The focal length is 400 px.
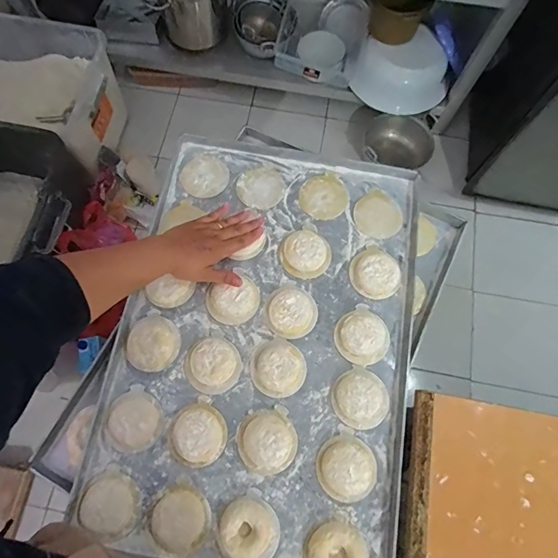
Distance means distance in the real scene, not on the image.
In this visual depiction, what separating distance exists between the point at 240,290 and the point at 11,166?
105.7cm

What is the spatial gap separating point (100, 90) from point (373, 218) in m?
1.006

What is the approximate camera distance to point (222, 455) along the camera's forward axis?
0.526m

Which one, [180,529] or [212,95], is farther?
[212,95]

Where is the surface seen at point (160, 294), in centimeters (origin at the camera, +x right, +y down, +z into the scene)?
(-17.2, 2.2, 56.9)

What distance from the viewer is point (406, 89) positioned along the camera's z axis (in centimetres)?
140.2

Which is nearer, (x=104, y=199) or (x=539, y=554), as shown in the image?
(x=539, y=554)

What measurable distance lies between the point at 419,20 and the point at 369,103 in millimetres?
276

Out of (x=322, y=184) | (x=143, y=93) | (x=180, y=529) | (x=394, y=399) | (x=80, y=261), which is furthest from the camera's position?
(x=143, y=93)

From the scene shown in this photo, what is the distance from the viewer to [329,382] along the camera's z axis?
1.834ft

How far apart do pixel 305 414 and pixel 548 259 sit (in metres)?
1.338

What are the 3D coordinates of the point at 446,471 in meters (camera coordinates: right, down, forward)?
(0.215, 0.248, 0.531)

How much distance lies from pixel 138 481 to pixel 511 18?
137.9 centimetres

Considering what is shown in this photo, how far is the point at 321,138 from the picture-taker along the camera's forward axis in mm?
1507

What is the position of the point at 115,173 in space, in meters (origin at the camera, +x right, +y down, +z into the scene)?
(-0.553, -0.359, 1.320)

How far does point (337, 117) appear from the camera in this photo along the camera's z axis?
151.6cm

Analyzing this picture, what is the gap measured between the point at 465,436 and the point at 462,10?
128.2 centimetres

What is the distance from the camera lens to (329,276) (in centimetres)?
60.7

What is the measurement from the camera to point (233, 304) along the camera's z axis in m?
0.568

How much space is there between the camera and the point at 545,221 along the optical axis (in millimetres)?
1496

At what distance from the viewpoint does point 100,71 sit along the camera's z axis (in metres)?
1.162

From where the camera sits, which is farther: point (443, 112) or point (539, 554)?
point (443, 112)

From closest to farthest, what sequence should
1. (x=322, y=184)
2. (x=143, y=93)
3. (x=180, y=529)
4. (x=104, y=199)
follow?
1. (x=180, y=529)
2. (x=322, y=184)
3. (x=104, y=199)
4. (x=143, y=93)
